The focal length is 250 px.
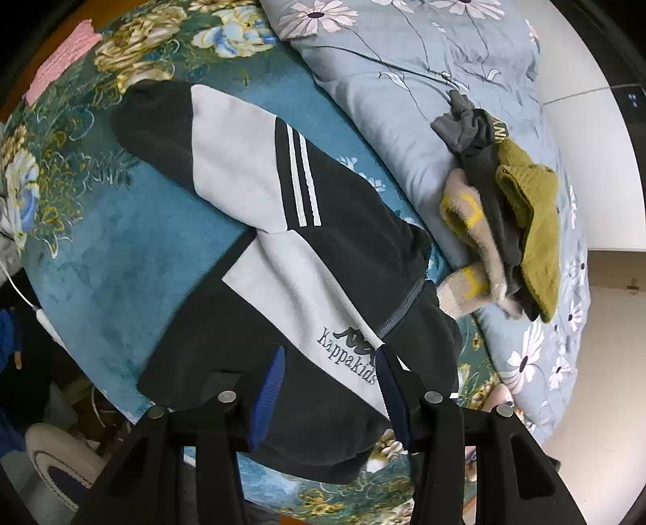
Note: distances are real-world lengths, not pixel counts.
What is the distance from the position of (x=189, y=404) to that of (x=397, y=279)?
13.52 inches

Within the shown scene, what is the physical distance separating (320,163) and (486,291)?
0.36 metres

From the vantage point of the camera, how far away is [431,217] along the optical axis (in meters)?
0.37

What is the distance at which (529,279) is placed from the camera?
1.099 feet

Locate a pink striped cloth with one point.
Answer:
(61, 61)

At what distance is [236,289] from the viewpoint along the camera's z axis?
0.975 feet

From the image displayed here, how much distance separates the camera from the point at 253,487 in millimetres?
316

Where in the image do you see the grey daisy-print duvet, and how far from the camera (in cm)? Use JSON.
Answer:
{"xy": [403, 81], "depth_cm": 32.4}

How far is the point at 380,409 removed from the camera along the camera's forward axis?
0.34 m

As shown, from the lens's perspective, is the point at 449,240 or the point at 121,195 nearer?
the point at 121,195

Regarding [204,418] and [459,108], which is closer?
[204,418]

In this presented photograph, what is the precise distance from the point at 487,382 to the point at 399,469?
0.31 m

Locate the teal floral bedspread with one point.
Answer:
(101, 242)

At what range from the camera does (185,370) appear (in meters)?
0.27

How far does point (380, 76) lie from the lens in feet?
1.01

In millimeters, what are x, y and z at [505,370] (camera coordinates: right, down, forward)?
(458, 224, 484)

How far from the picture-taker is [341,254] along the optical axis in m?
0.32

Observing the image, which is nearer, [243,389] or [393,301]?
[243,389]

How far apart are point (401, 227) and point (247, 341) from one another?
0.898 ft

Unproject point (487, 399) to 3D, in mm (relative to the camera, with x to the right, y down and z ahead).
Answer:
(416, 302, 491)
